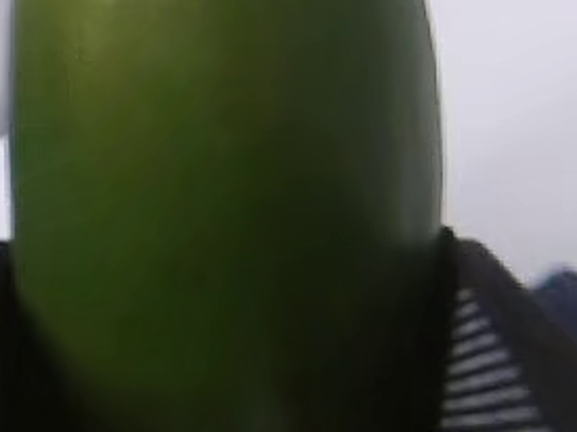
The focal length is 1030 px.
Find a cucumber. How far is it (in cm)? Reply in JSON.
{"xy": [229, 126], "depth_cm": 8.9}
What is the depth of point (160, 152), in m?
0.090
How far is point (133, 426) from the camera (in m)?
0.097
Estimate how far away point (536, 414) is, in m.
0.081
